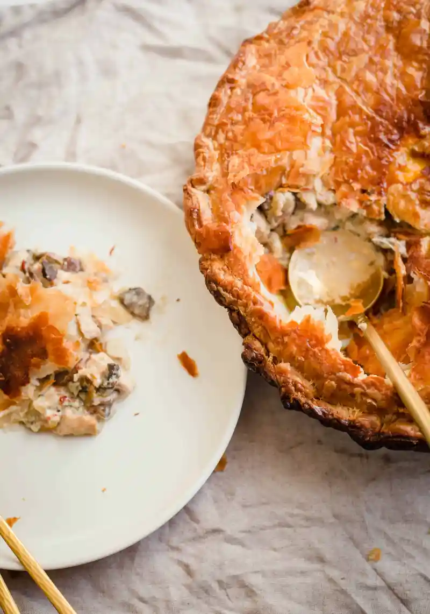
what depth is the surface at [325, 362] at
(in centimetres) A rough figure will do. Say it as you would aloud.

Forty-nine centimetres

the depth at the chicken piece at [77, 425] (centimetres)? A rough figure will do. Say it as you would aloud.

Fifty-four centimetres

The surface at [426, 94] — depth (centimetres)? A rough figure will do. Say it as you would aloud.

Fifty-two centimetres

Q: distance between the chicken piece at [77, 425] and the surface at [325, 362] (centimetres)? A rough figure will do. Say it as you would aloud.

Sixteen centimetres

What depth does the camera see the surface at [103, 374] at (centimetres)? A rough figure will do. Say it as you would aloud.

Fifty-five centimetres

